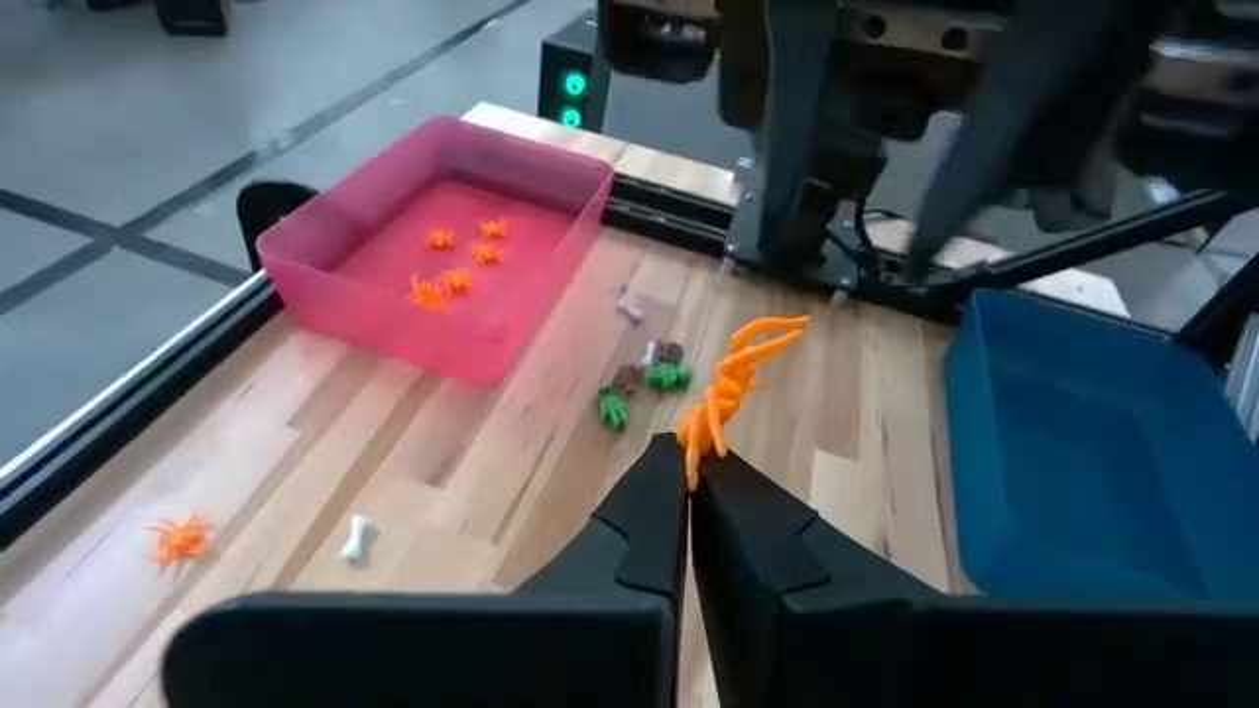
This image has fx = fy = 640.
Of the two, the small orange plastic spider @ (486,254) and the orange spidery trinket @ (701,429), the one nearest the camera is the orange spidery trinket.
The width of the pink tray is 20.2 centimeters.
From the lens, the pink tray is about 63.0 centimeters away.
